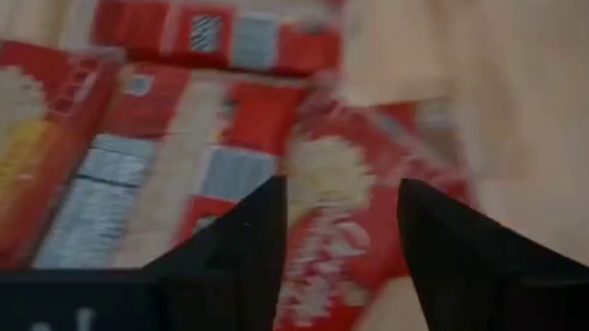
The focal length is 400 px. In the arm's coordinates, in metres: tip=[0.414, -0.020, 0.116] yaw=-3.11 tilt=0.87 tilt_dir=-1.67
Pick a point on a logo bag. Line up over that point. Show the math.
Logo bag: at (346, 169)
Going straight down, the gripper lands at: (301, 272)
Gap right in the picture ≈ 0.027 m
Gap up in the picture ≈ 0.061 m
Picture right, in the arm's axes = (cos(yaw), sin(yaw)) = (cos(-3.11), sin(-3.11)) = (-1.000, -0.032)
Picture up, in the arm's axes = (-sin(yaw), cos(yaw)) = (0.032, -1.000)
Move = gap right * picture right + gap up * picture up = 0.027 * (-1.000, -0.032) + 0.061 * (0.032, -1.000) = (-0.025, -0.062) m
New position = tip + move = (0.414, -0.020) + (-0.025, -0.062) = (0.389, -0.082) m
Distance to move = sqrt((-0.025)^2 + (-0.062)^2) = 0.067 m
Lined up before the move (within 0.02 m)? 0.067 >= 0.02, so no
